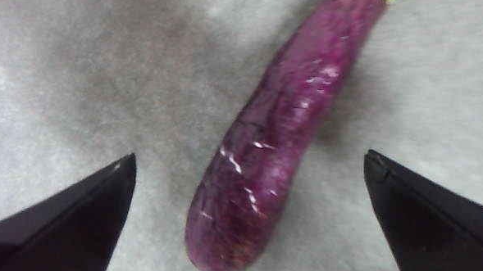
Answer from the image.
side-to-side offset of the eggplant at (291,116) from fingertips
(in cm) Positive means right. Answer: 1.8
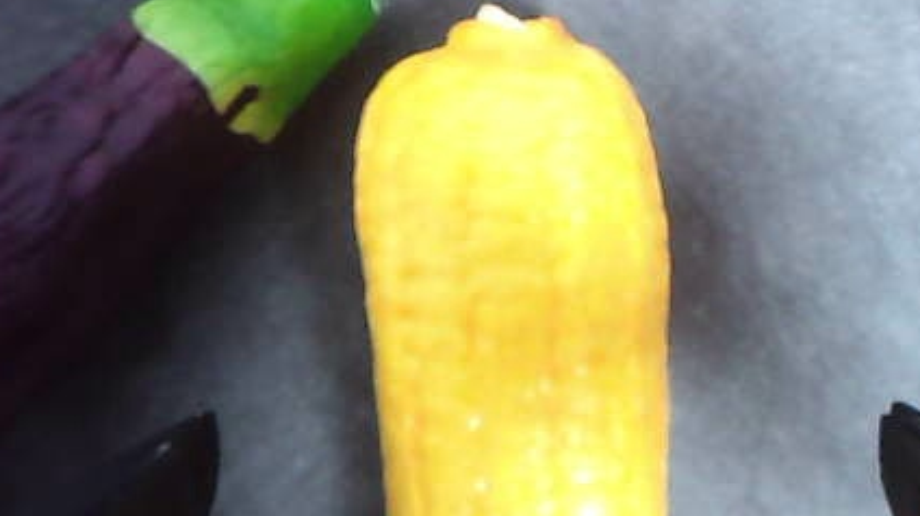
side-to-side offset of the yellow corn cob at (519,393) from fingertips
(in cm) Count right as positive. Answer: -0.4
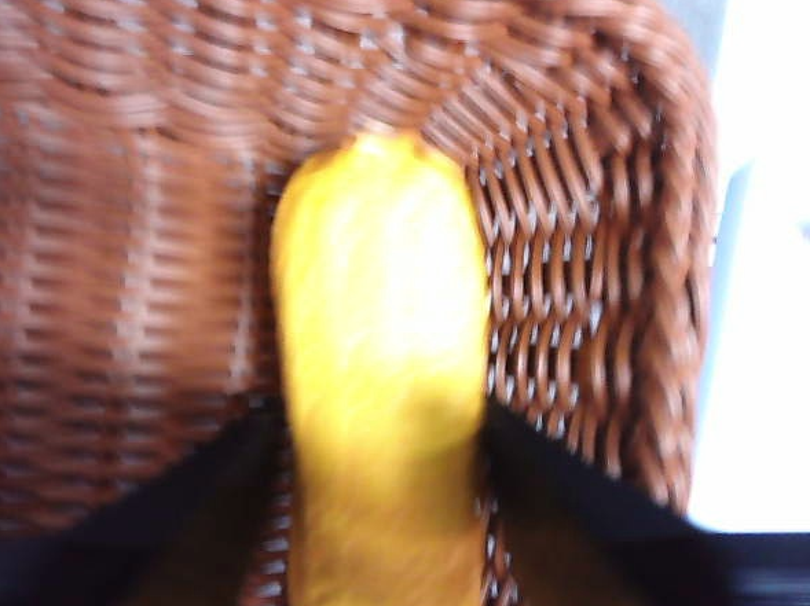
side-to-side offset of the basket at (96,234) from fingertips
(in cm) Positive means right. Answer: -6.2
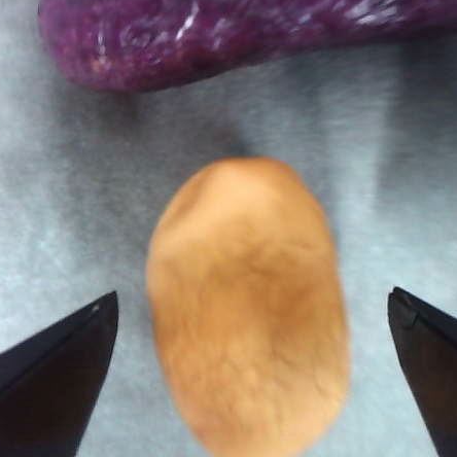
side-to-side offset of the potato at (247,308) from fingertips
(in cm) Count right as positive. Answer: -0.2
